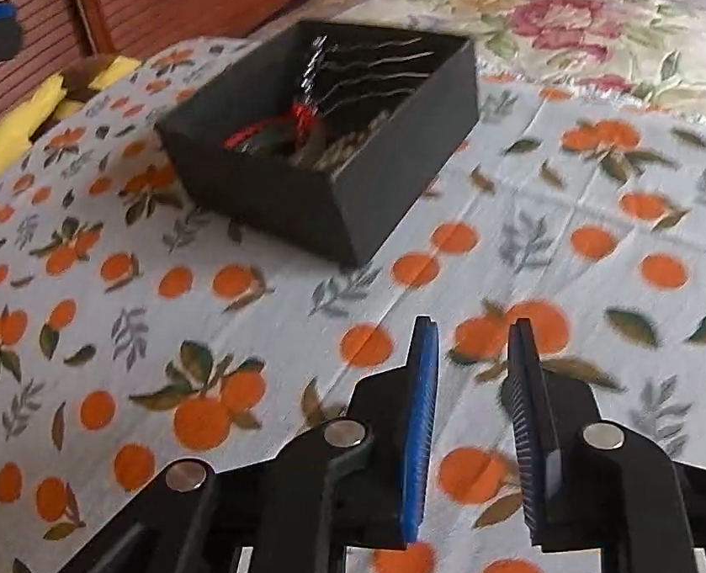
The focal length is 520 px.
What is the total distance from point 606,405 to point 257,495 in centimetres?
13.8

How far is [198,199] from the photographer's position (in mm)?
284

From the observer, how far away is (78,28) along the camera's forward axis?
817 mm

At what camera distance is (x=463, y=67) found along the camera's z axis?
241 mm

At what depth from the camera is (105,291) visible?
26.2cm

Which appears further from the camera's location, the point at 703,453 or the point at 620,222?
the point at 620,222

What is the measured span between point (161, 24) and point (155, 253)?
2.924 ft

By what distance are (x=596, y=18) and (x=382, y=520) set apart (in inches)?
45.45

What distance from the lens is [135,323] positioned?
0.242m

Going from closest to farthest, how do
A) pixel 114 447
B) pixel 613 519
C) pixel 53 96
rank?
1. pixel 613 519
2. pixel 114 447
3. pixel 53 96

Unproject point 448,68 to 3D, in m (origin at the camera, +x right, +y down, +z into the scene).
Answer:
(0.043, -0.104, 0.229)

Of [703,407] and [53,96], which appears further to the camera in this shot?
[53,96]

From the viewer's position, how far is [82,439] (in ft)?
0.672

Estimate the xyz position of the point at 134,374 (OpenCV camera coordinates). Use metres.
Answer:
(-0.102, 0.042, 0.223)

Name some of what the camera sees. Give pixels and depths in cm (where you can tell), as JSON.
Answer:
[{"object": "black box", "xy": [342, 153]}, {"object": "orange-print cloth", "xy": [644, 279], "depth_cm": 19.2}]

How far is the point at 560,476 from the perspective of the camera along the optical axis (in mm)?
71

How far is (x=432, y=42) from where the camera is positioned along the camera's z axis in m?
0.255

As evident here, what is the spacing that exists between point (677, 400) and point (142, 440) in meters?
0.209
